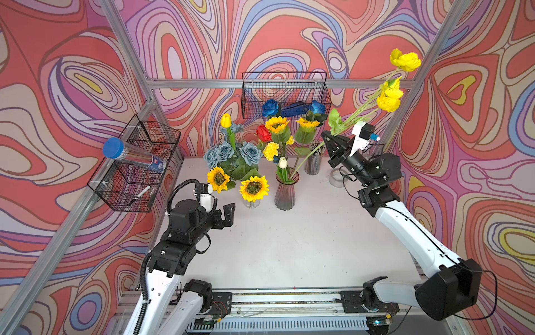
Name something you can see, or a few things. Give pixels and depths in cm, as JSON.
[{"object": "blue capped pencil tube", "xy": [117, 148], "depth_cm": 62.4}, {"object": "left blue rose", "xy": [270, 107], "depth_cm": 75.5}, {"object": "blue object in basket", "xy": [299, 108], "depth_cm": 91.7}]
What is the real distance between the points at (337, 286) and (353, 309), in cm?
8.8
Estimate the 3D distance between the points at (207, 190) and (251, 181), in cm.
13.7
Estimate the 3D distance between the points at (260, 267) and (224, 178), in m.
0.404
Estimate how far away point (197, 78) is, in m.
0.910
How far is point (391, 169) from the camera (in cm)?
50.3
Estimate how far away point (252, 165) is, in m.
0.751
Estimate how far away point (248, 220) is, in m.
0.965
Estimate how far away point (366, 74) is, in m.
0.915
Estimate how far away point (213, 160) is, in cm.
76.2
